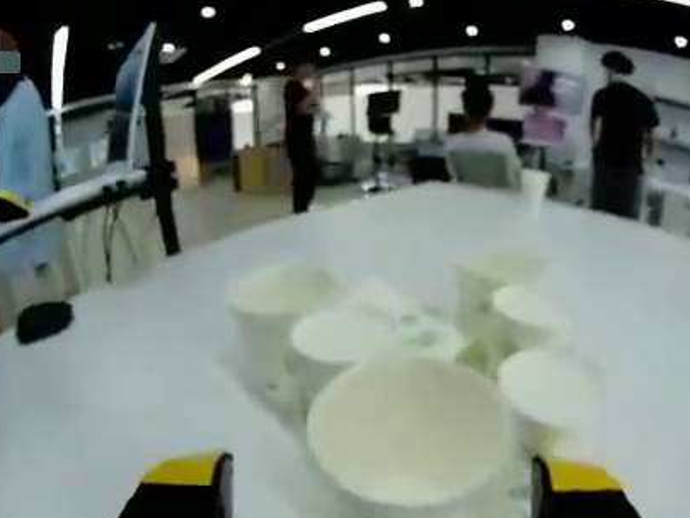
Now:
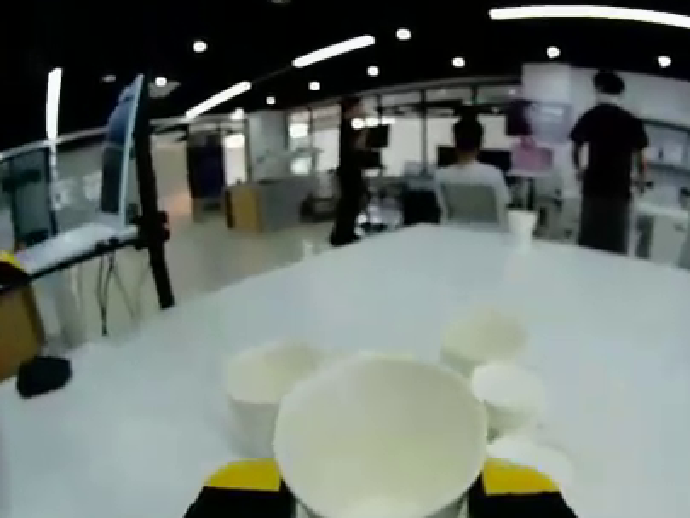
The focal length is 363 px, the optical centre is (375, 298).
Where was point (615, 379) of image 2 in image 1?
[631, 332]
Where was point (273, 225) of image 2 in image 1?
[281, 187]
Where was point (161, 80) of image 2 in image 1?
[168, 47]
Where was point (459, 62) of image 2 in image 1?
[472, 30]
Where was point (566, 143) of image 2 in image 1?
[579, 116]
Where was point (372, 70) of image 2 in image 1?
[383, 37]
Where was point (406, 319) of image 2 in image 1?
[418, 266]
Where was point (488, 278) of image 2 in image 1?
[500, 233]
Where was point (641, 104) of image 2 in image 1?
[656, 84]
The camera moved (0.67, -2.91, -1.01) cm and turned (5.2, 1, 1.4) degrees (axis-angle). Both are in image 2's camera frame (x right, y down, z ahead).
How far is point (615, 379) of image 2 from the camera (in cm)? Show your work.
In image 1: (631, 332)
Lens distortion: too large to triangulate
Estimated depth ≈ 31.9 cm
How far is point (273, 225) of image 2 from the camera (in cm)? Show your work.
In image 1: (281, 187)
Lens distortion: small
Corrected for the turn = (281, 187) rotated by (-5.2, -1, -1.4) degrees = (274, 224)
Shift in x = 274 - 273 = 1 px, too small to triangulate
Estimated depth ≈ 560.4 cm
